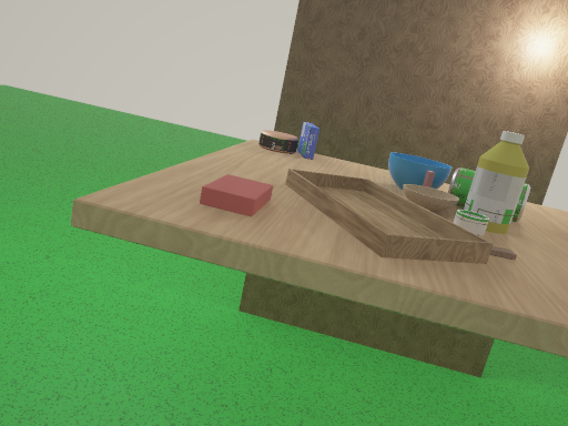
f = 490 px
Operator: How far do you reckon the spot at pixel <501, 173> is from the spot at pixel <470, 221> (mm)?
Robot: 88 mm
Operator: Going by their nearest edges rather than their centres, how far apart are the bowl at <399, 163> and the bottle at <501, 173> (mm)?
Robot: 105 mm
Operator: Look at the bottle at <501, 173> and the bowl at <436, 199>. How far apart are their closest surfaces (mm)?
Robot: 12 mm
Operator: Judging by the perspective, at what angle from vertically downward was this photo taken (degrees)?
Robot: 75 deg
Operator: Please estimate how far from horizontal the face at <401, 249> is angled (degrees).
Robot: 90 deg
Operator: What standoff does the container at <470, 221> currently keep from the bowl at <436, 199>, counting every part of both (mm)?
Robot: 40 mm
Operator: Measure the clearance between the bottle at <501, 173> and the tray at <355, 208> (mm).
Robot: 108 mm
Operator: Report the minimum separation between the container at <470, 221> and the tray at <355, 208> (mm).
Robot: 61 mm
